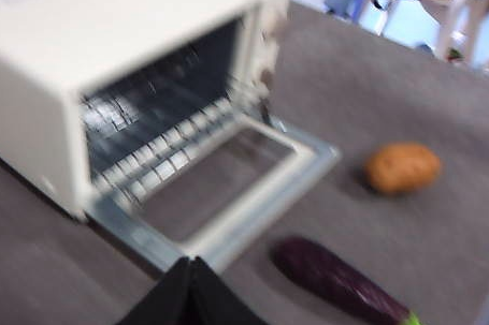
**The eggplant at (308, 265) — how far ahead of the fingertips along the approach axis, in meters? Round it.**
0.34 meters

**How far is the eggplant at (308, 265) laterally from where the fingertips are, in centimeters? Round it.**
12 centimeters right

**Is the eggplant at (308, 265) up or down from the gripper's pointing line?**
down

